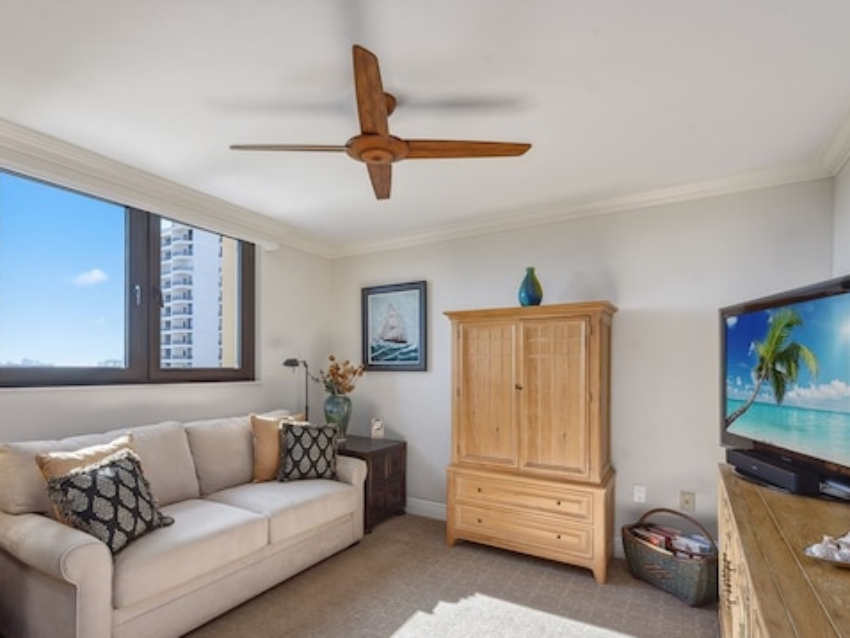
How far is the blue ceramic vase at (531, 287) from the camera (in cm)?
301.2
